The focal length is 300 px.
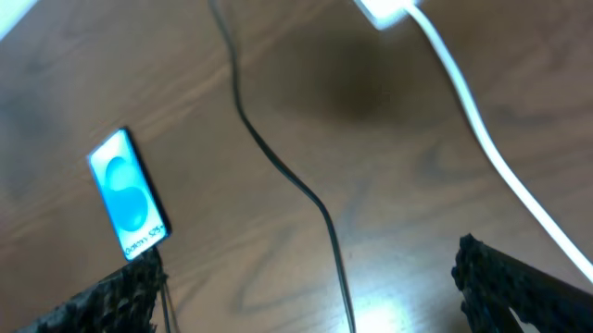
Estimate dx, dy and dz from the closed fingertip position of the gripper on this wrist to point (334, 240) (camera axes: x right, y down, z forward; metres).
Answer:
(0.040, 0.037, 0.194)

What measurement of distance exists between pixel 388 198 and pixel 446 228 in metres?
0.054

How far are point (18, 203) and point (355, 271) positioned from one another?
0.513 m

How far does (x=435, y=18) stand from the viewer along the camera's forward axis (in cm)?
27.7

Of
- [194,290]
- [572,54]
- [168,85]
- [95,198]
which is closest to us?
[572,54]

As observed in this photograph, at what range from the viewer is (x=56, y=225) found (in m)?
0.425

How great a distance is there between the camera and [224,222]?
1.090ft

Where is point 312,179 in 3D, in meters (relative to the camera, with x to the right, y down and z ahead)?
(0.019, 0.015, 0.302)

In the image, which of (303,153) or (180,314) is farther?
(180,314)

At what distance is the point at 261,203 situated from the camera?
0.319 m

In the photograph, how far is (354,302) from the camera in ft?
0.910

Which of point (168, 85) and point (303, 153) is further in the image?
point (168, 85)

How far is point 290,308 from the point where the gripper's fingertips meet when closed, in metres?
0.229

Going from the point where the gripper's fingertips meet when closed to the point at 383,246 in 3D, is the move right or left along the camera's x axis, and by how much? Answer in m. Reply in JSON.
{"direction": "right", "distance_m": 0.082}

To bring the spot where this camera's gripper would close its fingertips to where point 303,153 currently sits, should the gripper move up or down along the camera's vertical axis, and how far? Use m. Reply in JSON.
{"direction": "up", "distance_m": 0.047}

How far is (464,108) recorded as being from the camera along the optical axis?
0.261 meters

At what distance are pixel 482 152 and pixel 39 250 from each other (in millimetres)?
575

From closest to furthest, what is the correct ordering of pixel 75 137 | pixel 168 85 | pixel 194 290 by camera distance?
pixel 194 290
pixel 168 85
pixel 75 137

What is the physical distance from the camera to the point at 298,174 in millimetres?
308

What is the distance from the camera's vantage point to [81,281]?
0.398 metres

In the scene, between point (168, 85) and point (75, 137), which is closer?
point (168, 85)

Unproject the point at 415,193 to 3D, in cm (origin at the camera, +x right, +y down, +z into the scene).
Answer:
(10.9, 2.5, 26.9)

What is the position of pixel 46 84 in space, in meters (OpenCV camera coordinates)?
(-0.385, -0.126, 0.464)

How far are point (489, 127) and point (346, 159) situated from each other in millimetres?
124

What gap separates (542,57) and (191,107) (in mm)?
350

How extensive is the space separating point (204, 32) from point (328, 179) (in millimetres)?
239

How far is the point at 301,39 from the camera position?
0.322m
